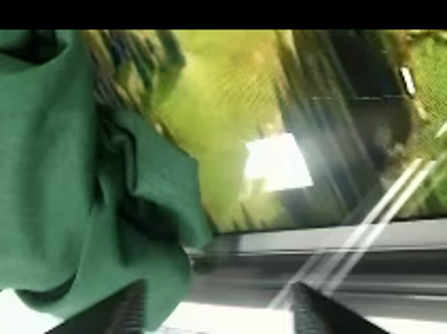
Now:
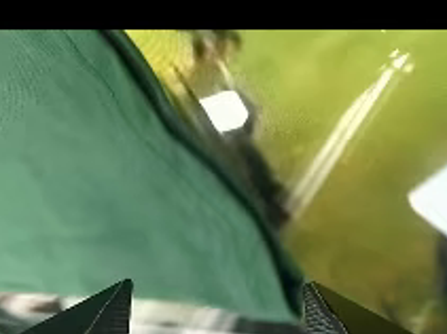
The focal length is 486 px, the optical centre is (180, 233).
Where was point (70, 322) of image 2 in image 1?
on the gripper
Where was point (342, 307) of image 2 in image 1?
on the gripper
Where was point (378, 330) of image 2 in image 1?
on the gripper
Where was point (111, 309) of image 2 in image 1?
on the gripper
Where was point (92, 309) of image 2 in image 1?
on the gripper
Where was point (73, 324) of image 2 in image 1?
on the gripper
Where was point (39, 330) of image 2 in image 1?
on the gripper
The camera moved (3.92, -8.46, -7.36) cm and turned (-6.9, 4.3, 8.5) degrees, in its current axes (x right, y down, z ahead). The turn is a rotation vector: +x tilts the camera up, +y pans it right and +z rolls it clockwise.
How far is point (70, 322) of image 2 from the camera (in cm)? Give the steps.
In image 1: it moves with the camera, so can't triangulate
Depth by eye ≈ 14.0 cm
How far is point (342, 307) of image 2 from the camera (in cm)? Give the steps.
In image 1: it moves with the camera, so can't triangulate
Depth by eye ≈ 15.3 cm
